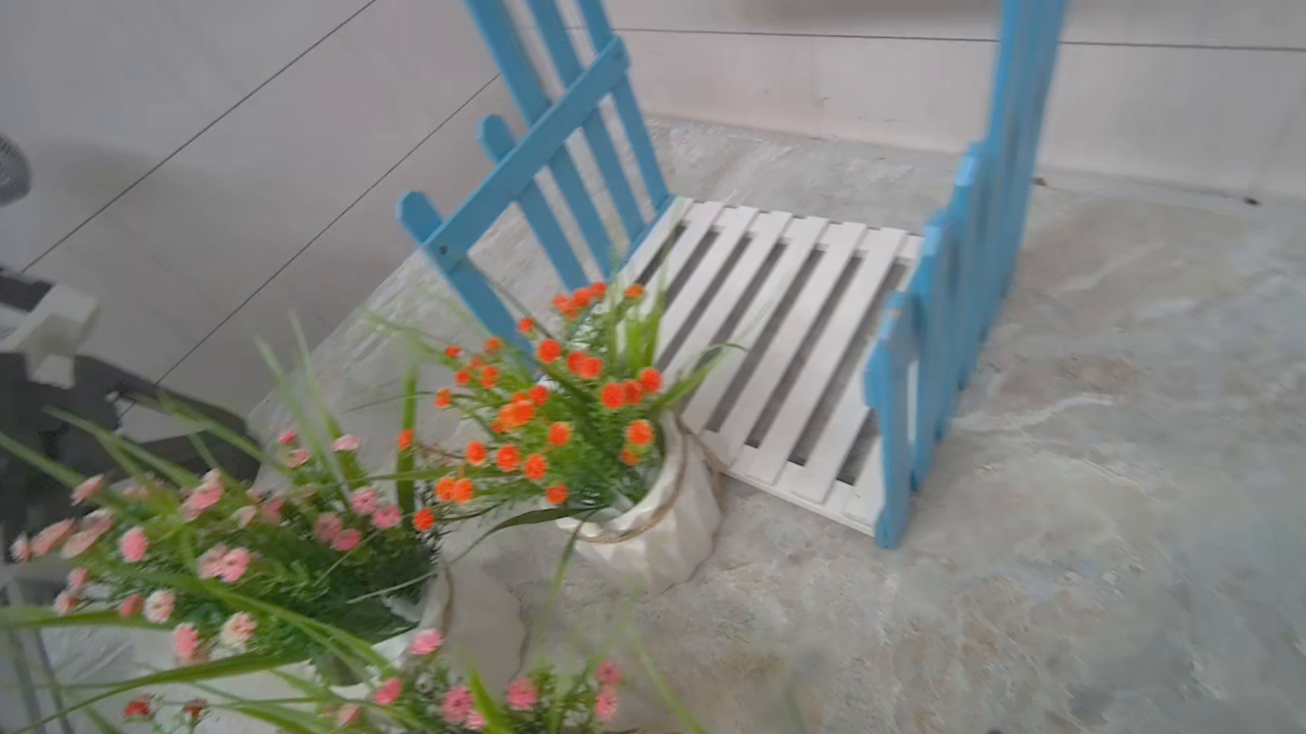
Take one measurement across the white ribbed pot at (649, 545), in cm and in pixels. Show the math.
Actual span: about 8.3 cm
Edges: (616, 583), (705, 457)
Apparent span = sqrt((705 - 616)^2 + (583 - 457)^2) = 154 px
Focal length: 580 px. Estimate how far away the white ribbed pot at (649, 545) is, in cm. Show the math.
Distance = focal length * actual span / apparent span = 580 * 8.3 / 154 = 31.3 cm
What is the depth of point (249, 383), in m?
0.659
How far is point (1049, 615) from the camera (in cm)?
28.5
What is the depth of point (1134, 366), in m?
0.339
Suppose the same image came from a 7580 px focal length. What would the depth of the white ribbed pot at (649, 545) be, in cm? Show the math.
Distance = focal length * actual span / apparent span = 7580 * 8.3 / 154 = 408.5 cm
